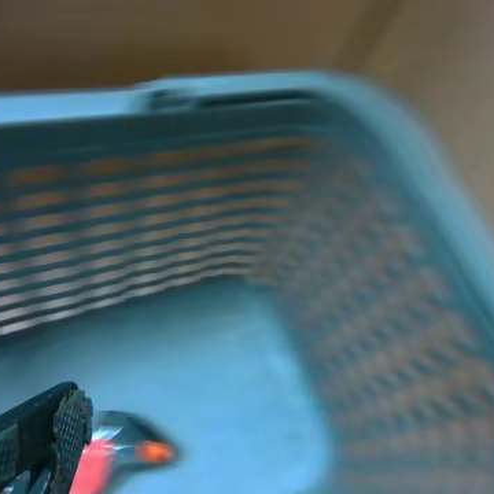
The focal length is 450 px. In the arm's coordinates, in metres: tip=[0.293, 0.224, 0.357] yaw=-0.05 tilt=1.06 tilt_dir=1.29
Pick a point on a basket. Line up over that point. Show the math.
Basket: at (238, 206)
Going straight down, the gripper lands at: (147, 490)
Error right in the image ~ 0.019 m
Error up in the image ~ 0.202 m
Image right, in the arm's axes = (cos(yaw), sin(yaw)) = (cos(-0.05), sin(-0.05)) = (0.999, -0.050)
Image up, in the arm's axes = (-sin(yaw), cos(yaw)) = (0.050, 0.999)
Move = error right * image right + error up * image up = 0.019 * (0.999, -0.050) + 0.202 * (0.050, 0.999) = (0.029, 0.201) m
Goal = tip + move = (0.293, 0.224) + (0.029, 0.201) = (0.322, 0.425) m
Length of the move = sqrt(0.029**2 + 0.201**2) = 0.203 m
Lined up before moving (within 0.02 m)? 0.203 >= 0.02, so no
